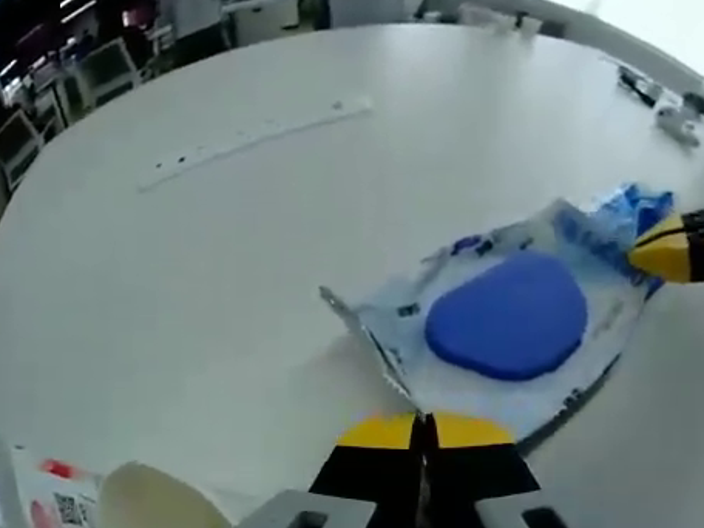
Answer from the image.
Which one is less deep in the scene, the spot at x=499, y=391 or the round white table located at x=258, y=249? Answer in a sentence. The spot at x=499, y=391 is nearer the lens.
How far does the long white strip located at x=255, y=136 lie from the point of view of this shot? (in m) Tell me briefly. Maybe 0.343 m.
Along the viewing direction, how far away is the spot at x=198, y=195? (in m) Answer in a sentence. It's about 0.284 m away.
